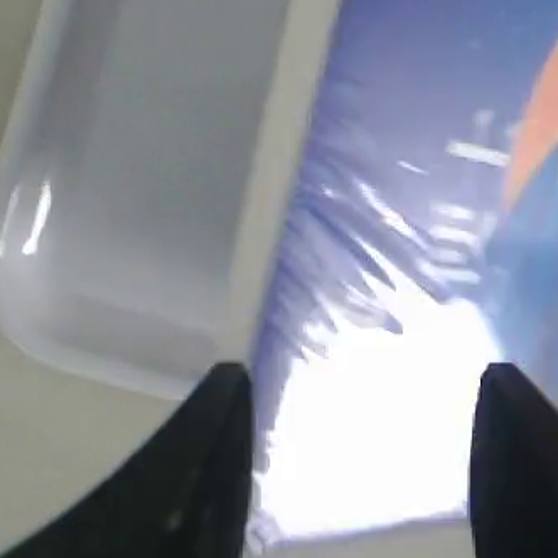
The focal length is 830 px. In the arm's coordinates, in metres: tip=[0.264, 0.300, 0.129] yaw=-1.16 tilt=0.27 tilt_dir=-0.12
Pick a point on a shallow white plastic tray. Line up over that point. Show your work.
Shallow white plastic tray: pixel (137, 196)
Where the gripper would land: (301, 253)
Gap right in the image ≈ -0.048 m
Gap up in the image ≈ 0.018 m
Image right, in the arm's axes = (cos(yaw), sin(yaw)) = (cos(-1.16), sin(-1.16)) = (0.399, -0.917)
Image up, in the arm's axes = (-sin(yaw), cos(yaw)) = (0.917, 0.399)
Move = gap right × image right + gap up × image up = -0.048 × (0.399, -0.917) + 0.018 × (0.917, 0.399) = (-0.003, 0.051) m
Goal = tip + move = (0.264, 0.300) + (-0.003, 0.051) = (0.261, 0.351) m
Length of the move = √((-0.003)² + 0.051²) = 0.051 m
Lined up to begin with (within 0.02 m)? 0.051 ≥ 0.02, so no
